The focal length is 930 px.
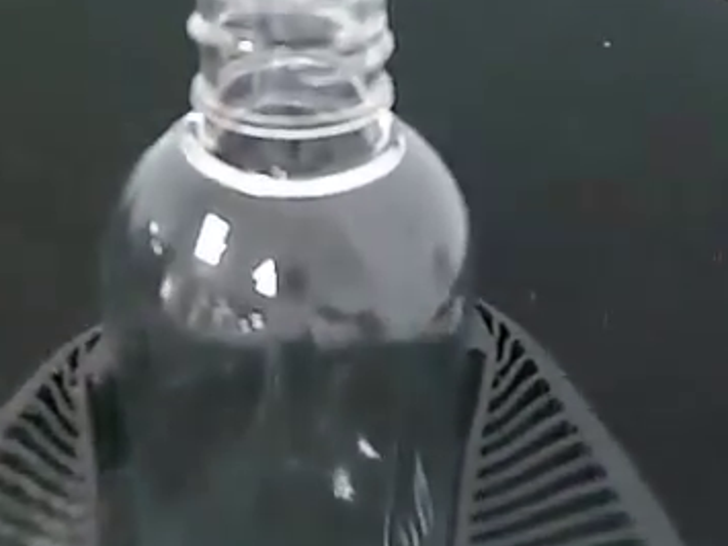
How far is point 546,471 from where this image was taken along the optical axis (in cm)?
10.0

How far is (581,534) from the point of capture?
9.2cm

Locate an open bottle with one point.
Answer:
[292,179]

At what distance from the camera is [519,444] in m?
0.104

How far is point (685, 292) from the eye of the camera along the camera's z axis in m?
0.204

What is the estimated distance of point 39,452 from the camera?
0.336 ft

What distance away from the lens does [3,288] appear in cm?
19.7
